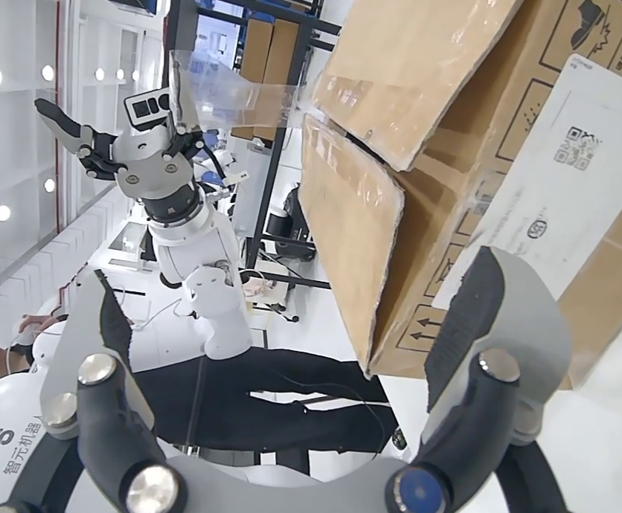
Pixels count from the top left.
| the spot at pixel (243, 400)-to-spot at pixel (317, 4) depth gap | 293.2 centimeters. |
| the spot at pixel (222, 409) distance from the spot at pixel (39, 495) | 105.4 centimeters. |
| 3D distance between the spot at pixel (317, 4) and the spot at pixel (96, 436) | 491.9 centimeters. |
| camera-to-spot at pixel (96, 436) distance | 6.6 centimeters. |
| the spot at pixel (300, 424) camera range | 109.0 centimeters. |
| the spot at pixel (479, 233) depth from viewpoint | 17.9 centimeters. |
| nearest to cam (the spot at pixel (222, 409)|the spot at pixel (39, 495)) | The spot at pixel (39, 495). |
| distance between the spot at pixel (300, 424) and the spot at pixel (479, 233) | 105.0 centimeters. |
